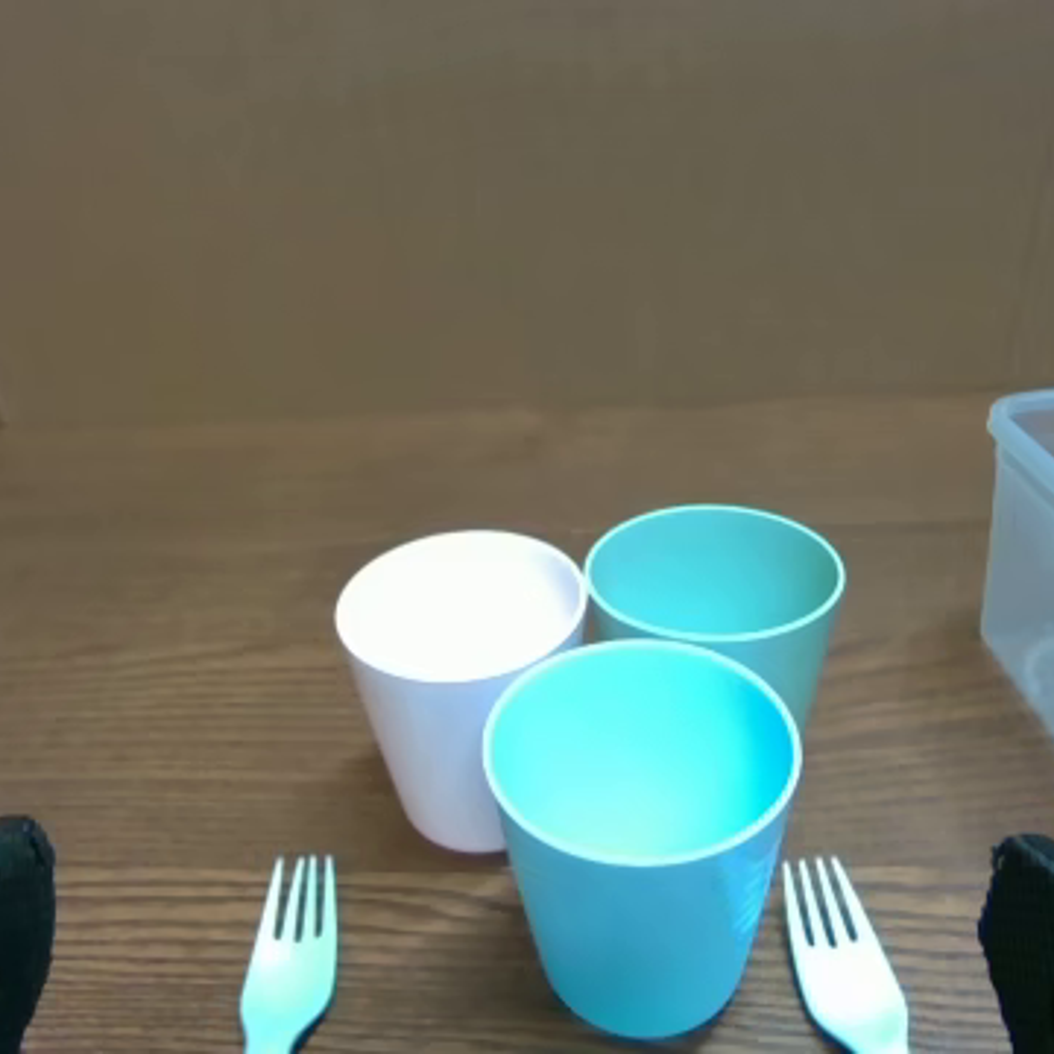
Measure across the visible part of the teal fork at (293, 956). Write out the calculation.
Real size ≈ 2.5 cm
Edge pixels: (256, 947), (336, 967)
Size in the image = √((336 − 256)² + (967 − 947)²) = 82 px
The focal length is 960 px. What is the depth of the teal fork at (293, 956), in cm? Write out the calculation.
Depth = focal length × real size ÷ size in the image = 960 × 2.5 ÷ 82 = 29.3 cm
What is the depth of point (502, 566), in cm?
31.0
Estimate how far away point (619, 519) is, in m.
0.489
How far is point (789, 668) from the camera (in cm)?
26.9
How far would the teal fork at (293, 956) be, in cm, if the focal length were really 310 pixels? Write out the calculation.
Depth = focal length × real size ÷ size in the image = 310 × 2.5 ÷ 82 = 9.5 cm
